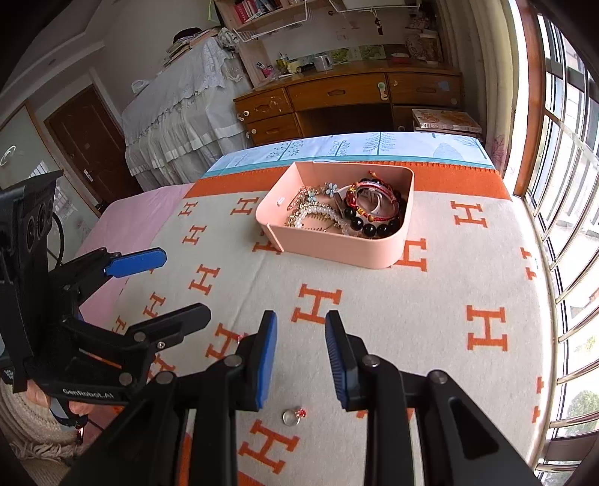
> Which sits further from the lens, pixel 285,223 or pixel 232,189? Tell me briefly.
Pixel 232,189, by depth.
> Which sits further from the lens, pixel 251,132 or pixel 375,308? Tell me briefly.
Pixel 251,132, by depth.
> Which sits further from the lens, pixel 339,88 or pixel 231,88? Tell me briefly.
Pixel 231,88, by depth.
